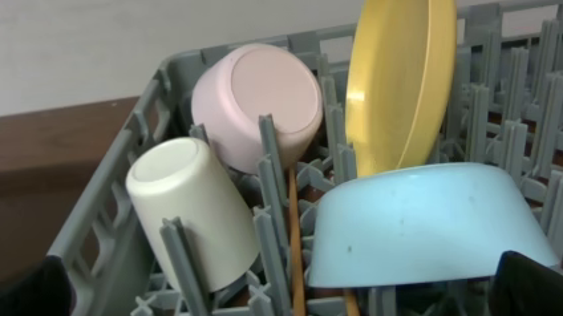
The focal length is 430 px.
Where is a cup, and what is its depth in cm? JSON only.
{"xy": [179, 185], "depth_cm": 25.1}
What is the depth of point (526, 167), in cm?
34.7
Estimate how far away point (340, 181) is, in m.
0.348
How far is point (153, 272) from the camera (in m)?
0.310
